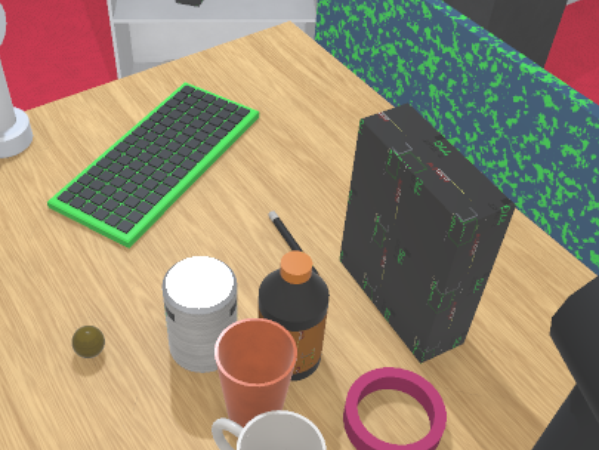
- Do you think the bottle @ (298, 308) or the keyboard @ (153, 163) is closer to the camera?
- The bottle is closer.
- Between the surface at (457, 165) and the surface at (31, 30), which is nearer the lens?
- the surface at (457, 165)
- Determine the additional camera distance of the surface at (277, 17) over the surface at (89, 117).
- Roughly 938mm.
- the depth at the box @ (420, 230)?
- 734mm, roughly.
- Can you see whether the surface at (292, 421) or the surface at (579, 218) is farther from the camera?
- The surface at (579, 218) is the farther one.
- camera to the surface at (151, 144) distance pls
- Maybe 1022mm.
